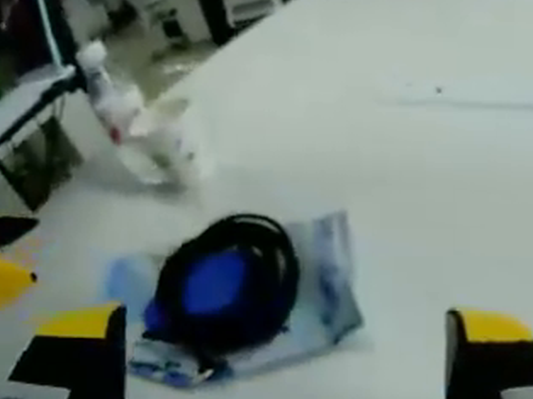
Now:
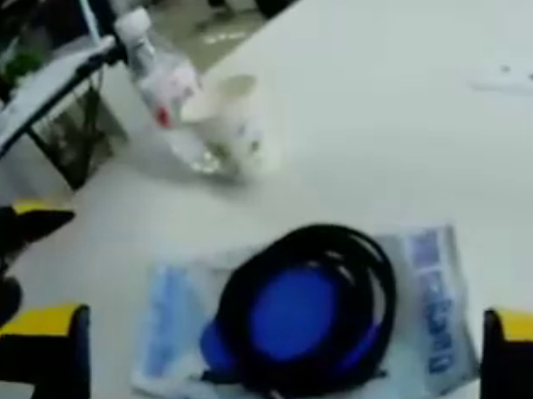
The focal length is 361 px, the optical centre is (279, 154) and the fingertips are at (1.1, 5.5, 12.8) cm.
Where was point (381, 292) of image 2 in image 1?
[286, 265]
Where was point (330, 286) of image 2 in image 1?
[246, 264]
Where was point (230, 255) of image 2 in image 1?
[170, 247]
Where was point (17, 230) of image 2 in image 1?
out of view
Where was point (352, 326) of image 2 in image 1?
[262, 294]
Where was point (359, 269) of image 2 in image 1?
[268, 248]
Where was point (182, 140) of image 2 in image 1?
[131, 154]
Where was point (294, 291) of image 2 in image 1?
[217, 270]
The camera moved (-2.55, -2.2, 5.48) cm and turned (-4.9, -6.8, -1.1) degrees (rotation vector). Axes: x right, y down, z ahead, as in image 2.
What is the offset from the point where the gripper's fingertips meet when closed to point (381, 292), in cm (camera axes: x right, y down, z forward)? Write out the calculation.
In image 1: (286, 265)
Lens distortion: too large to triangulate
Depth by eye ≈ 18.1 cm
Right of the camera ≈ 5.5 cm
Down from the camera ≈ 7.5 cm
Offset = (right, down, depth) − fingertips = (5.5, 7.5, 18.1) − (1.1, 5.5, 12.8) = (4.4, 2.0, 5.3) cm
Between the fingers? no
